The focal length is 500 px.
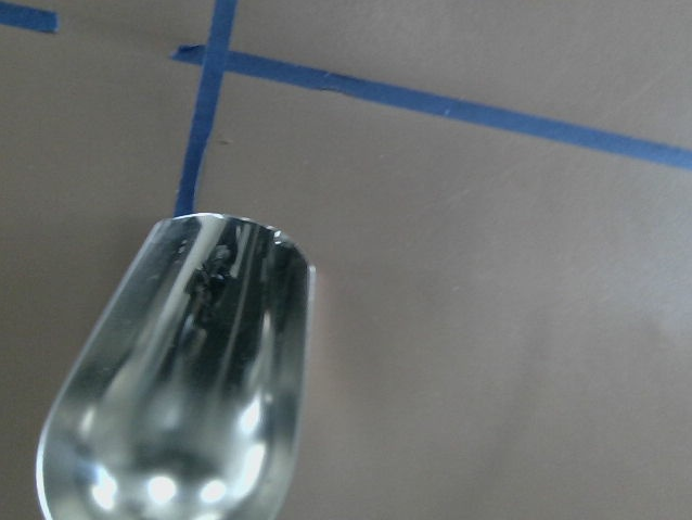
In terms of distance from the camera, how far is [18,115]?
229 mm

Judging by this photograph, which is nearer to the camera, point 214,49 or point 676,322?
point 214,49

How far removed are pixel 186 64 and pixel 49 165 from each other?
78 mm

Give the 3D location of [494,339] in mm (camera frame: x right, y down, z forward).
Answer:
(75, 40, 256)

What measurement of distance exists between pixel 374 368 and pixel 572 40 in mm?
194

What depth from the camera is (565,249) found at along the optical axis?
25.8 centimetres

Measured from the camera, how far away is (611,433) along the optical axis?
265 mm

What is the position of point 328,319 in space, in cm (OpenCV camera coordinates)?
(-0.9, 2.9, 24.6)

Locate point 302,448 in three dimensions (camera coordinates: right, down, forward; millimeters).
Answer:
(-22, 93, 247)

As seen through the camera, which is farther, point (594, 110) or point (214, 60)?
point (594, 110)

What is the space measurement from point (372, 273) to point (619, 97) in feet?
0.516

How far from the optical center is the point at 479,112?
0.822 ft

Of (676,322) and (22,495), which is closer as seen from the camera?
(22,495)

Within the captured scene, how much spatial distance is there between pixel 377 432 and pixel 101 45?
22.7cm

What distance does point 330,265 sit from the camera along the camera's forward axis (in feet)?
0.805

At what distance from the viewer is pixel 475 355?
0.836ft

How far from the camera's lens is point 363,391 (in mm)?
249

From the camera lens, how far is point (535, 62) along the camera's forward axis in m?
0.252

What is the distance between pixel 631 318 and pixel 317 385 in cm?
16.8

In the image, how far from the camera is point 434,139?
24.9 centimetres

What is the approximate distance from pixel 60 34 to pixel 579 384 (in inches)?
12.04
